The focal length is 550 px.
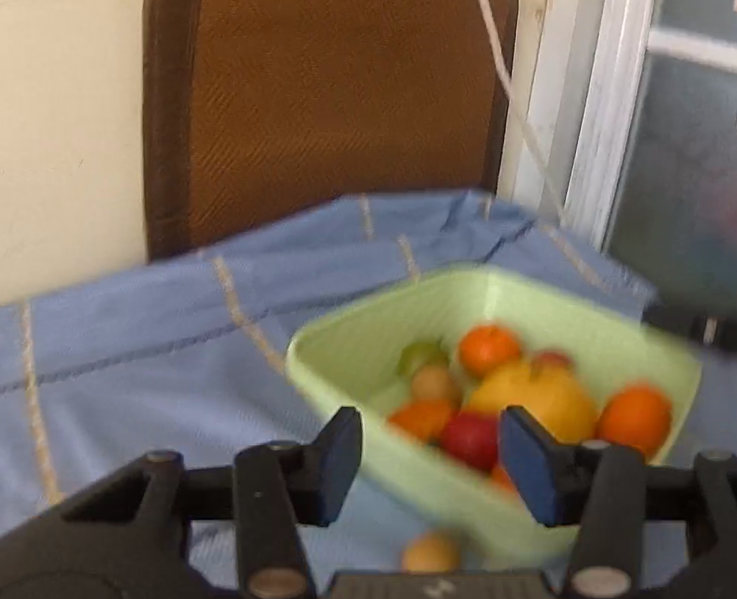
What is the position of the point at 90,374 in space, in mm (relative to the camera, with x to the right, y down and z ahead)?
(-175, 47, 310)

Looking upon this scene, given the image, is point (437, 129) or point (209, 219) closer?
point (209, 219)

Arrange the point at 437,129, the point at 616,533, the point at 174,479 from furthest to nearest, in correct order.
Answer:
the point at 437,129
the point at 174,479
the point at 616,533

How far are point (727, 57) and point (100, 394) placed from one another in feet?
1.91

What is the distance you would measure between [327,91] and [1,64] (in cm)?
26.6

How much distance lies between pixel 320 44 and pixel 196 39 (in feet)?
0.34

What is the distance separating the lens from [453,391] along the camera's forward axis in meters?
0.28

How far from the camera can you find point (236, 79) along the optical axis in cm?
38.4

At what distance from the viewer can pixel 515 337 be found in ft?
1.04

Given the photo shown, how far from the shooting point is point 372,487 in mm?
246

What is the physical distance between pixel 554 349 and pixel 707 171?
0.982 feet

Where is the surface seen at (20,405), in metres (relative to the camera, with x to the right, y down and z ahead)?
(-0.210, 0.062, 0.275)

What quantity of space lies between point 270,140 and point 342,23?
113 mm

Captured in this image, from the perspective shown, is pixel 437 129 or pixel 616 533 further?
pixel 437 129

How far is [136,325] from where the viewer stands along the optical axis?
35.8 centimetres

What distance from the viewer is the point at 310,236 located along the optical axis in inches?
18.33

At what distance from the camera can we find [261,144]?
1.385ft

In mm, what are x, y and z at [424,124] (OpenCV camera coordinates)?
(51, -168, 507)

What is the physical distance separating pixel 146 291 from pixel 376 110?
24.9 centimetres

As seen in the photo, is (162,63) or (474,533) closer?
(474,533)

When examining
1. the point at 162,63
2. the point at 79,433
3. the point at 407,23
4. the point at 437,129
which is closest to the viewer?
the point at 79,433

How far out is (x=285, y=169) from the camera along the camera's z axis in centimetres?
44.4

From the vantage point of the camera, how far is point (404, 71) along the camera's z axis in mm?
464
